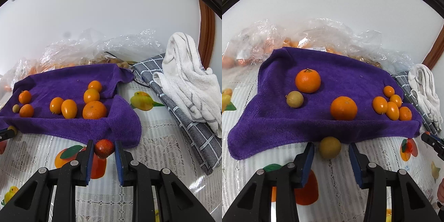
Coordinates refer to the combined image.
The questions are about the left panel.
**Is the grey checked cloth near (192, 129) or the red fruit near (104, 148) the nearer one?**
The red fruit.

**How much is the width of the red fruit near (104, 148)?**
About 22 millimeters.

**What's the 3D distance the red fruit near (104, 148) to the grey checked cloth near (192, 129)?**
About 147 millimeters.

